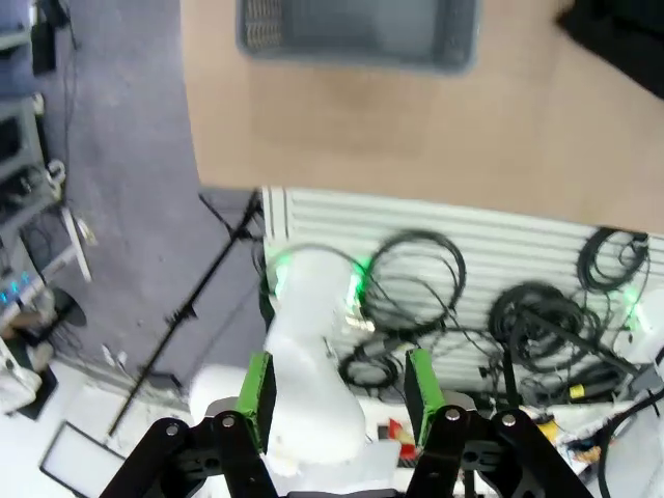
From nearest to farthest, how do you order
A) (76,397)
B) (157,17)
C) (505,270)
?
(505,270) < (157,17) < (76,397)

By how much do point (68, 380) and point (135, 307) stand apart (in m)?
1.370

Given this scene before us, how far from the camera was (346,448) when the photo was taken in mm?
475

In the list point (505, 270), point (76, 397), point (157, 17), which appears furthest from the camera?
point (76, 397)

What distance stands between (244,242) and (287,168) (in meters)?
1.239

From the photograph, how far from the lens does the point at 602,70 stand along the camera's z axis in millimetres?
350

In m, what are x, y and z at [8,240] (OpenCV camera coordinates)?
(-2.270, -0.075, 1.951)

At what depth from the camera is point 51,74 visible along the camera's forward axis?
4.428 feet

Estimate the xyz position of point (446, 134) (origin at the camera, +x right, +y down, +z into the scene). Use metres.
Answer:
(0.150, -0.149, 0.450)

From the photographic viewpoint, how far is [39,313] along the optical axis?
2051 mm

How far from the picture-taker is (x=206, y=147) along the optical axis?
0.518 meters

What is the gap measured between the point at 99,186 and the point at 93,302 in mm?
938

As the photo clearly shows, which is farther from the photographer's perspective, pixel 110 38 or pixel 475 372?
pixel 110 38

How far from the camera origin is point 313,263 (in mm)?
721

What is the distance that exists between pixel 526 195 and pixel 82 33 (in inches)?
72.10

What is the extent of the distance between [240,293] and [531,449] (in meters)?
1.893

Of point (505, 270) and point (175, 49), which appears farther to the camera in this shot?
point (175, 49)

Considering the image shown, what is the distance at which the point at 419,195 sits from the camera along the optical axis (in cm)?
50.4

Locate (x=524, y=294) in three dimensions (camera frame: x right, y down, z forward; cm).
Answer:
(40.5, 9.0, 70.5)

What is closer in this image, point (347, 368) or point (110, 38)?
point (347, 368)

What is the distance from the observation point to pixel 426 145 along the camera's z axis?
46.4 cm

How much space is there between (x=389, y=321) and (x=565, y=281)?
1.306 feet

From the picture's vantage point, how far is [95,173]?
5.333 feet
